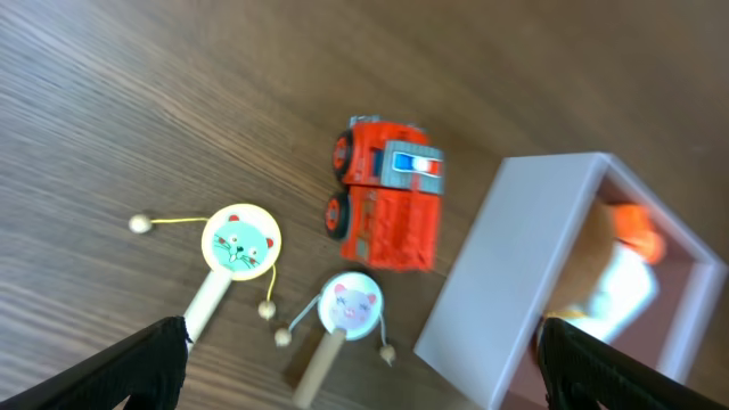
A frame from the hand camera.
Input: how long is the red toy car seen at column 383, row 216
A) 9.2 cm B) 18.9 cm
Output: A
